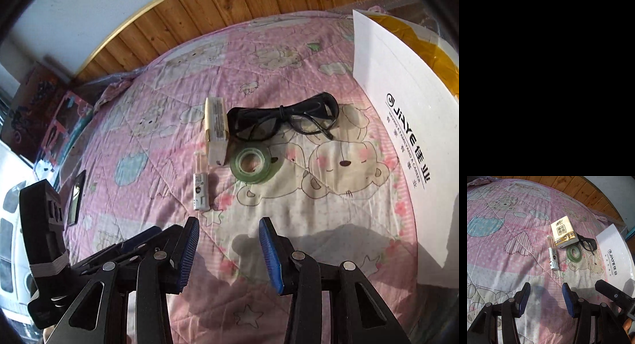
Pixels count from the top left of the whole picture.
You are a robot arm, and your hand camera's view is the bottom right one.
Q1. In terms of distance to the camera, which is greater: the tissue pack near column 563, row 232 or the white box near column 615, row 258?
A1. The white box lies farther out.

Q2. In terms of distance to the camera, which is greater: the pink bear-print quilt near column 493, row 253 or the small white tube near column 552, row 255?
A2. The small white tube lies farther out.

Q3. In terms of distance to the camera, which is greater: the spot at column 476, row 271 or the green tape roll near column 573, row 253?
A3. The green tape roll near column 573, row 253 lies farther out.

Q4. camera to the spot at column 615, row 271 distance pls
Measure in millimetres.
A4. Close to 234 millimetres.

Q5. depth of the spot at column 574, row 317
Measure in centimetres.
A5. 6.3 centimetres, roughly.

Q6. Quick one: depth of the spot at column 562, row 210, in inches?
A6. I'd estimate 12.1 inches.

